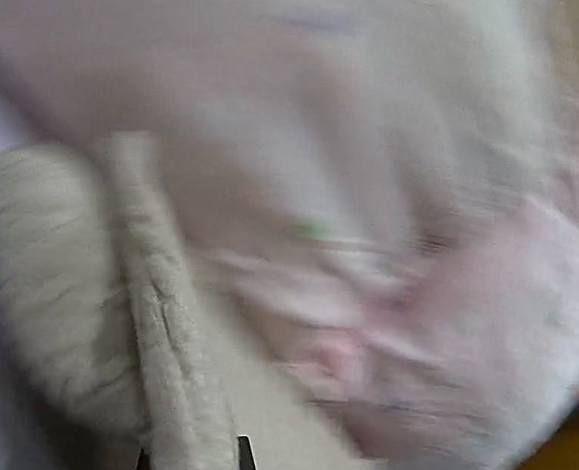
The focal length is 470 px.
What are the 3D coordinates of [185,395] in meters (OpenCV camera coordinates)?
(-0.021, 0.032, 0.088)

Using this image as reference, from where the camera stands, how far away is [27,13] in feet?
0.456

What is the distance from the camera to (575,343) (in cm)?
49.3

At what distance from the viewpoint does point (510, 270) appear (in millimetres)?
394

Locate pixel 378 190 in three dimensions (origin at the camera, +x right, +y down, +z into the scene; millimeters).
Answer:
(50, -26, 257)

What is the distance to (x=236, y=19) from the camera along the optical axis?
17.0 cm

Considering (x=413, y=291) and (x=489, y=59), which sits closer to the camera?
(x=489, y=59)

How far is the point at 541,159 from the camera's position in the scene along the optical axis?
33.3 cm

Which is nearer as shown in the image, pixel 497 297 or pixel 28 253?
pixel 28 253

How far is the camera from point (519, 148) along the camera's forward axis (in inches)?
11.74

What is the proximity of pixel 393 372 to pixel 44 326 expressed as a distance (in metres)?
0.323

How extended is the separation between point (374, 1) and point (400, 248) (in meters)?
0.168

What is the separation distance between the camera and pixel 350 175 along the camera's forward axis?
9.46 inches

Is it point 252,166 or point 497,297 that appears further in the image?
point 497,297

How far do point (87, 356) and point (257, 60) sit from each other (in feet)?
0.441

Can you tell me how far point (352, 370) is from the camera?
0.375 metres

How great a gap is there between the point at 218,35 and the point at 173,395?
140 mm

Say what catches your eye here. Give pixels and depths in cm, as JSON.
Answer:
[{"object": "pillow", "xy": [276, 72], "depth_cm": 18.9}]
